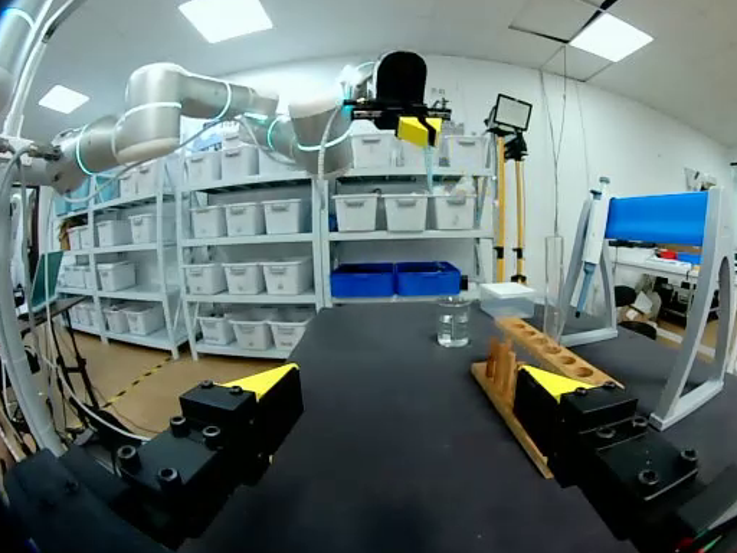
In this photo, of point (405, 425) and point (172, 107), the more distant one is point (172, 107).
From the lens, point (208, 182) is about 1.973 m away.
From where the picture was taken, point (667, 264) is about 1.210 m away.
